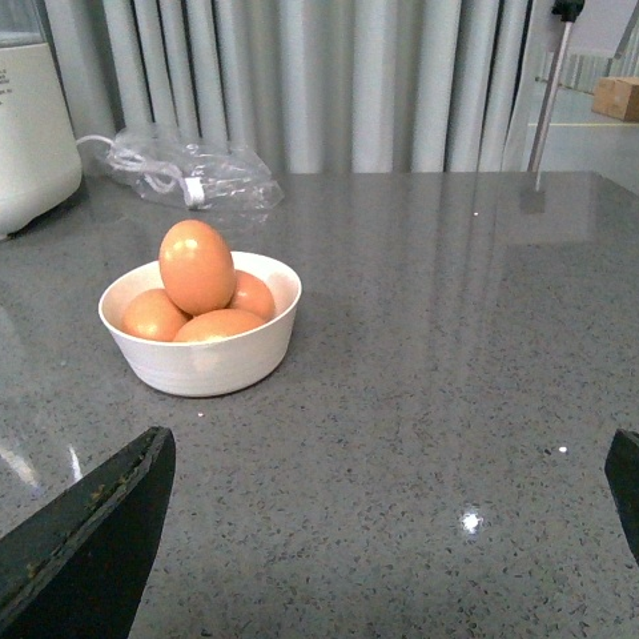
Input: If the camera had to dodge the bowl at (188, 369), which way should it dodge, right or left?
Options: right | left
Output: right
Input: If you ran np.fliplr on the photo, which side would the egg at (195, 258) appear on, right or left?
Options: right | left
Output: right
